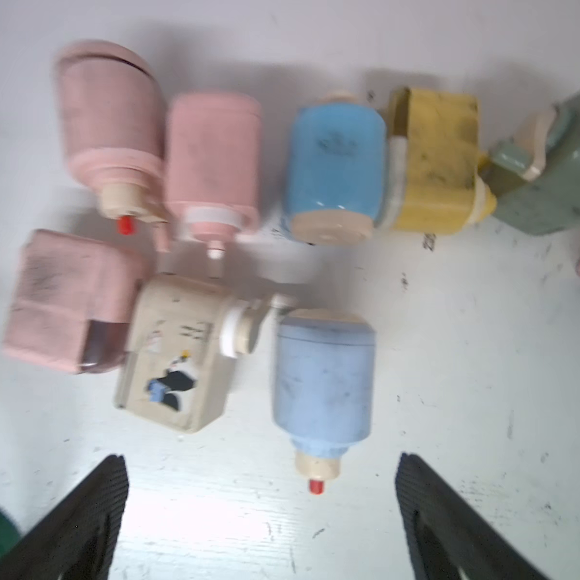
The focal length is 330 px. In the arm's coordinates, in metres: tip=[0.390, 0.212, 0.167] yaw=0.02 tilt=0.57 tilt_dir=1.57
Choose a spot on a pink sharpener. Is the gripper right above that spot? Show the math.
Pink sharpener: at (79, 281)
Where the gripper would land: (261, 380)
Offset right in the image ≈ -0.111 m
Offset up in the image ≈ 0.063 m
Image right, in the arm's axes = (cos(yaw), sin(yaw)) = (cos(0.02), sin(0.02)) = (1.000, 0.020)
Image up, in the arm's axes = (-sin(yaw), cos(yaw)) = (-0.020, 1.000)
Move = offset right × image right + offset up × image up = -0.111 × (1.000, 0.020) + 0.063 × (-0.020, 1.000) = (-0.112, 0.061) m
Target = tip + move = (0.390, 0.212) + (-0.112, 0.061) = (0.278, 0.273) m
Length of the move = √((-0.112)² + 0.061²) = 0.128 m
Lined up (within 0.02 m)? 0.128 ≥ 0.02, so no
